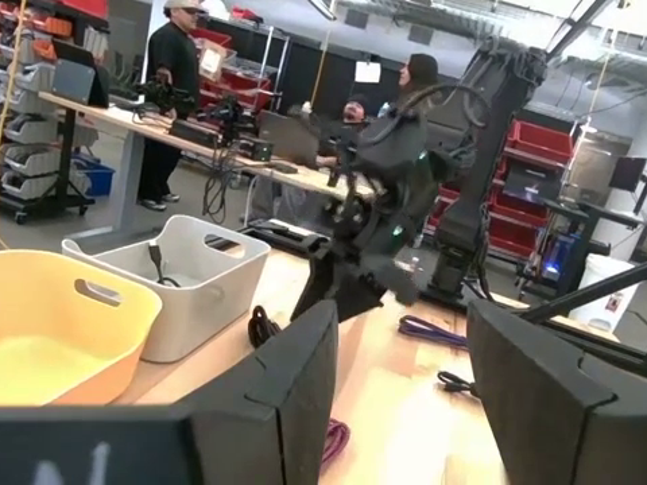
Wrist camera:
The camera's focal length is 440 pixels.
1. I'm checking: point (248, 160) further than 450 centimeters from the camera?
Nope.
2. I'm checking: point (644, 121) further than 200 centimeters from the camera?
Yep.
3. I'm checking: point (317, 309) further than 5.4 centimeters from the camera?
Yep.
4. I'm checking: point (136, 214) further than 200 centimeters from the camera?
Yep.
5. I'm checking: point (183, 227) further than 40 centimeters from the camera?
Yep.
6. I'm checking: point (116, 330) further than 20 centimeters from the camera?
Yep.
